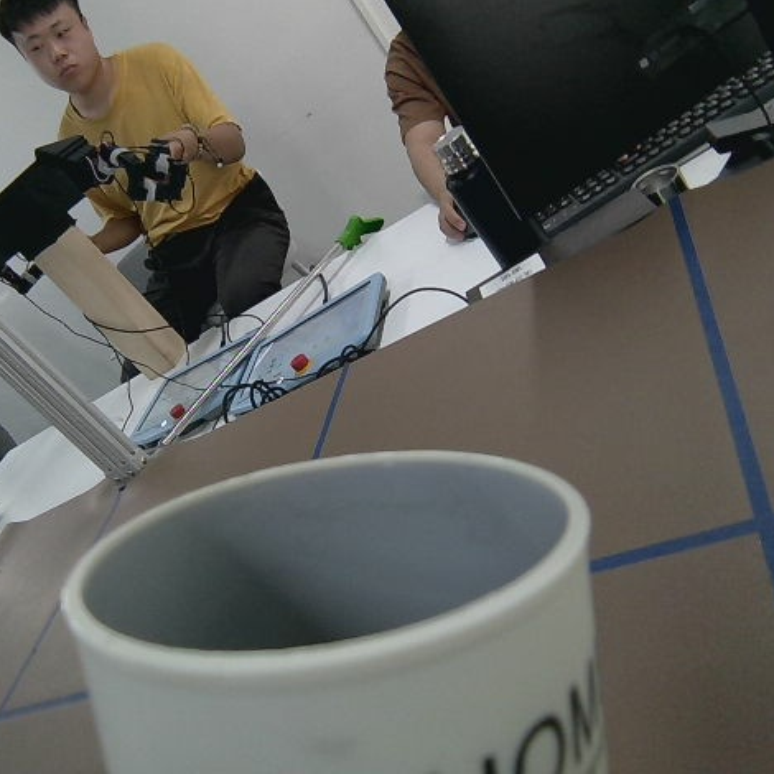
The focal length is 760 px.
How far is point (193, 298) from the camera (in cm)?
210.3
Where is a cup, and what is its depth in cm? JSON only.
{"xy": [376, 613], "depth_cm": 16.5}
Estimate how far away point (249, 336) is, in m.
1.511
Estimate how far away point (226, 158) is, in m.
2.002
